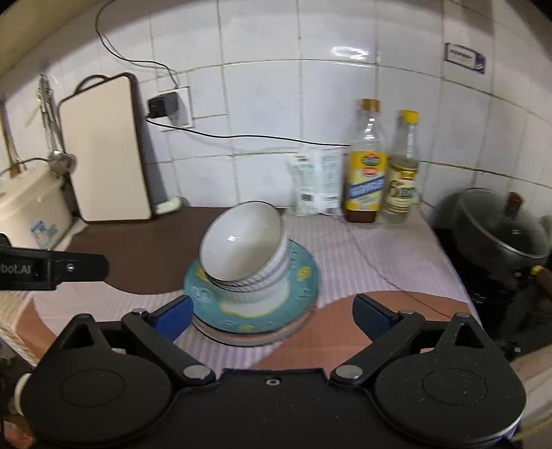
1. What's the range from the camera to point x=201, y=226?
56.1 centimeters
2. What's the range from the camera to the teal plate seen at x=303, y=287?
36.3 centimeters
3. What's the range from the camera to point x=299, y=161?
53.6 centimeters
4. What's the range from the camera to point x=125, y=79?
43.2 centimeters
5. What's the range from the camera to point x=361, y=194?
50.9 centimeters
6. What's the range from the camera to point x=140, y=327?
7.4 centimeters
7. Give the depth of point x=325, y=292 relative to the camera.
40.1 centimeters
